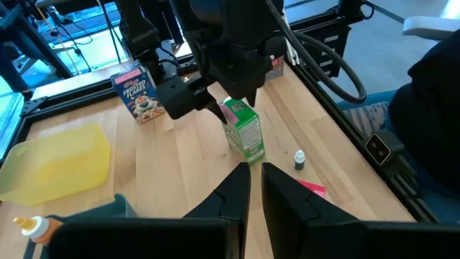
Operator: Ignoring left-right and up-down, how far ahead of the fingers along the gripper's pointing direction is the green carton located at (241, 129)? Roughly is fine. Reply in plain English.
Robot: The forward offset of the green carton located at (241, 129) from the gripper's fingertips along the gripper's axis is 24 cm.
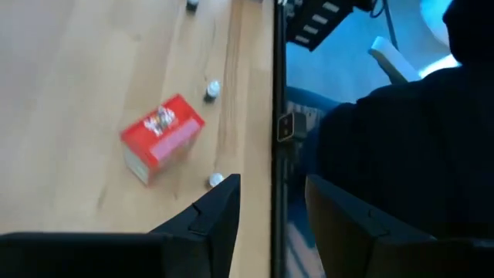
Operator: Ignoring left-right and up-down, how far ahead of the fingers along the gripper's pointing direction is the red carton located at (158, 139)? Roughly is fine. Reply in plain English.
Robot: The forward offset of the red carton located at (158, 139) from the gripper's fingertips along the gripper's axis is 12 cm.
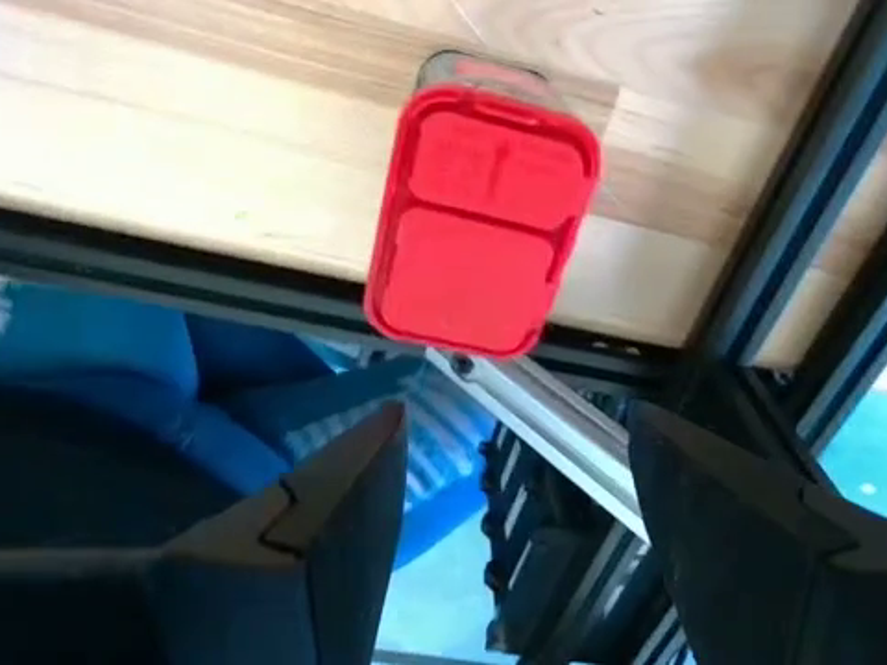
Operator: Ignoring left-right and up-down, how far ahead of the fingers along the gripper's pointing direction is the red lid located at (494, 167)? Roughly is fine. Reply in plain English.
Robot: The forward offset of the red lid located at (494, 167) from the gripper's fingertips along the gripper's axis is 5 cm.
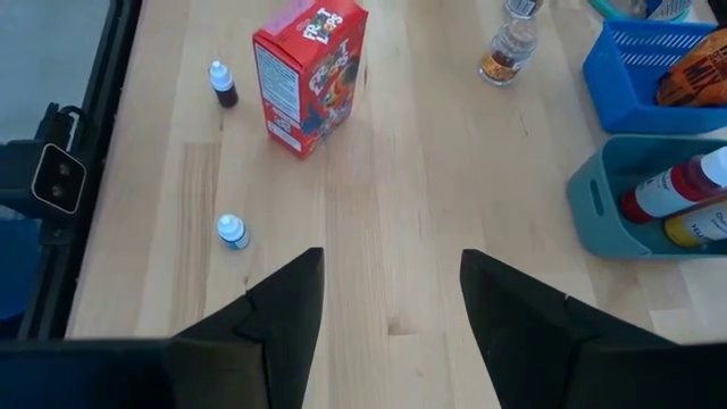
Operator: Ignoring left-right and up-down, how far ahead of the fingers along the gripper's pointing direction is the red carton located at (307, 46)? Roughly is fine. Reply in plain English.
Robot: The forward offset of the red carton located at (307, 46) from the gripper's fingertips along the gripper's axis is 16 cm.
